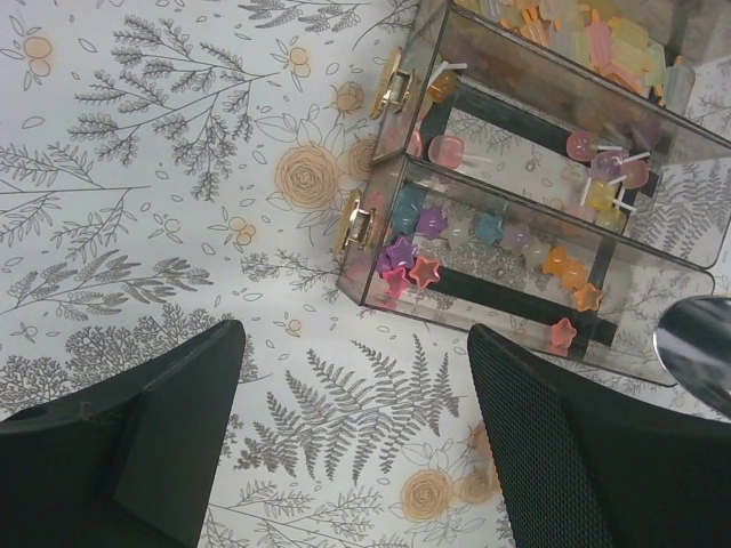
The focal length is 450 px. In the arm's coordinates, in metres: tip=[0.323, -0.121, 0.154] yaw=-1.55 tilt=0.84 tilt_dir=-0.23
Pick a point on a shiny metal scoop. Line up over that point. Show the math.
Shiny metal scoop: at (693, 328)
Where the gripper would land: (296, 290)
Offset right in the image ~ 0.193 m
Offset up in the image ~ -0.014 m
Image right, in the arm's axes = (cos(yaw), sin(yaw)) = (cos(-1.55), sin(-1.55)) = (0.021, -1.000)
Image up, in the arm's axes = (-sin(yaw), cos(yaw)) = (1.000, 0.021)
Move = offset right * image right + offset up * image up = 0.193 * (0.021, -1.000) + (-0.014) * (1.000, 0.021) = (-0.010, -0.193) m
Target = tip + move = (0.323, -0.121) + (-0.010, -0.193) = (0.313, -0.314) m
Length of the move = sqrt((-0.010)**2 + (-0.193)**2) = 0.193 m
Already lined up (within 0.02 m)? 0.193 >= 0.02, so no
